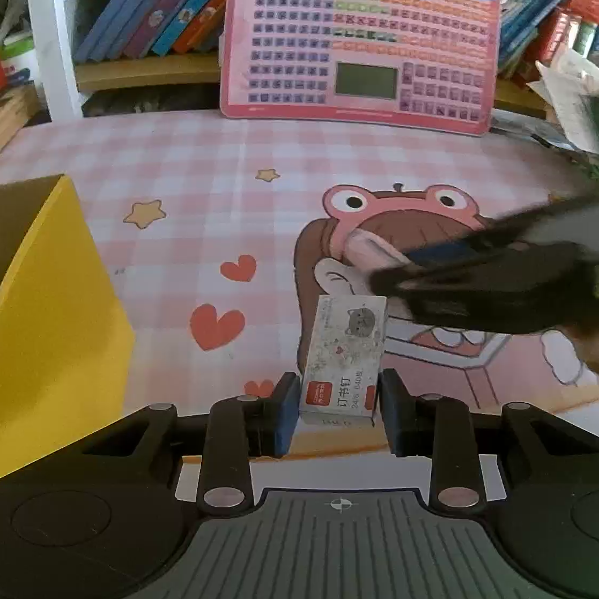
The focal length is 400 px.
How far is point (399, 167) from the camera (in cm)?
37.3
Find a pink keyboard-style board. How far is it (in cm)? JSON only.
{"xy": [363, 31], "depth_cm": 37.4}
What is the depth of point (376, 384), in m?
0.137
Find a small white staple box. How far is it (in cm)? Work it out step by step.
Pixel: (344, 348)
Edge pixels: (307, 354), (381, 365)
Apparent size = sqrt((381 - 307)^2 + (365 - 354)^2) = 75 px
Actual size ≈ 2.8 cm
Depth = focal length * actual size / apparent size = 400 * 2.8 / 75 = 14.9 cm
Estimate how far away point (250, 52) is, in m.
0.366
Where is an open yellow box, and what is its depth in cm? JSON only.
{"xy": [46, 316], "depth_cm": 11.7}
